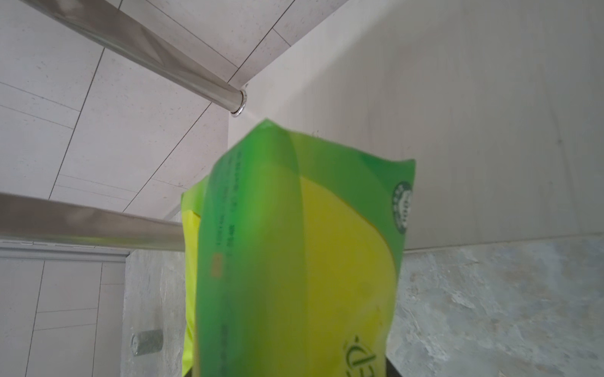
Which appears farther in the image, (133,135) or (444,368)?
(133,135)

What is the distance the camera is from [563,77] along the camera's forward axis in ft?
0.43

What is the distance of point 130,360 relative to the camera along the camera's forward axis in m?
0.57

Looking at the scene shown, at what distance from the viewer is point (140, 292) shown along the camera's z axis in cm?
60.0

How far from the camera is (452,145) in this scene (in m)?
0.15

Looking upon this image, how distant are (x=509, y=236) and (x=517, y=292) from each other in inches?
2.83

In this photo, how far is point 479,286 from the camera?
183 mm

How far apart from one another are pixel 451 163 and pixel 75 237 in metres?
0.25

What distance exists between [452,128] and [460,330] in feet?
0.44

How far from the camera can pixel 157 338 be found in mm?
470

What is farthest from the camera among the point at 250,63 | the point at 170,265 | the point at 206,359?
the point at 170,265

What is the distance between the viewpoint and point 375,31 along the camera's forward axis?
0.682 ft

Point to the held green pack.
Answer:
(293,288)

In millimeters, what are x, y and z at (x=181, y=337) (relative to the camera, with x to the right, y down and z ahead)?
(-222, 255, 438)

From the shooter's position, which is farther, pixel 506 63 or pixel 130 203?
pixel 130 203

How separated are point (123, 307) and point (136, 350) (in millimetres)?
285

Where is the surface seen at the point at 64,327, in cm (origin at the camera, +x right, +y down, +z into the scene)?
(-60.8, 33.2, 59.7)

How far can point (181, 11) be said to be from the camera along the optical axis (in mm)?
270
